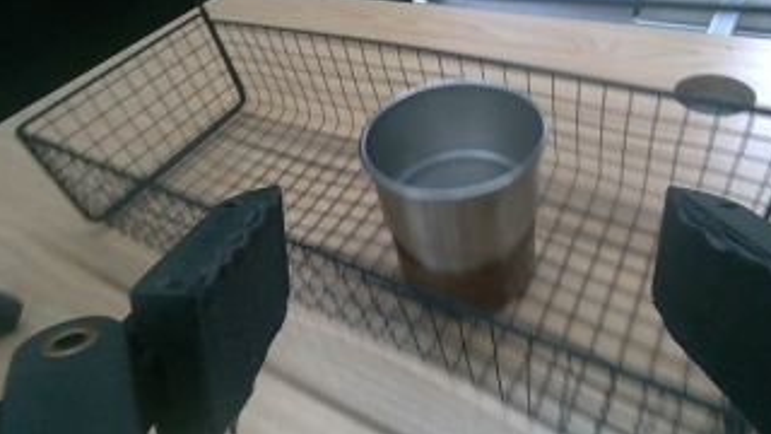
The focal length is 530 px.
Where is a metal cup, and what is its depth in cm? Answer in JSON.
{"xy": [454, 143], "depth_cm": 26.3}
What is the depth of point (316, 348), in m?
0.25
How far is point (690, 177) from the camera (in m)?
0.30
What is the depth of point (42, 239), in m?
0.34
